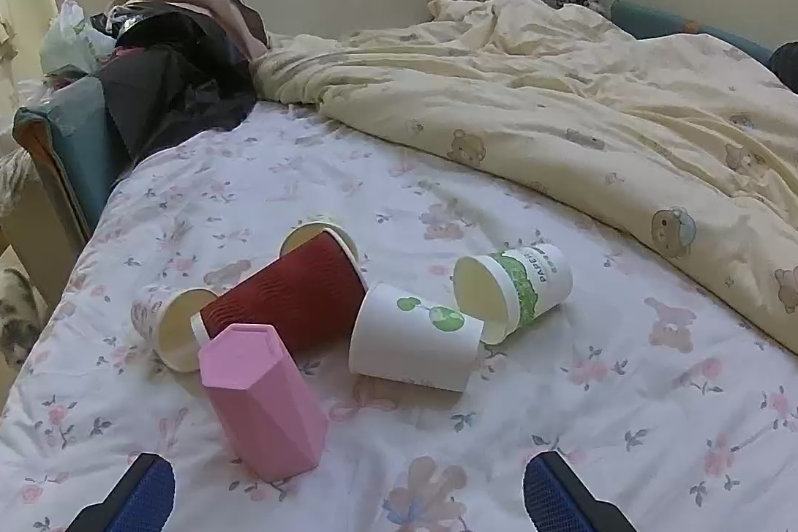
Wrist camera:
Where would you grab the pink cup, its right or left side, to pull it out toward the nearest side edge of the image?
left
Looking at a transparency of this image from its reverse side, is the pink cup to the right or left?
right
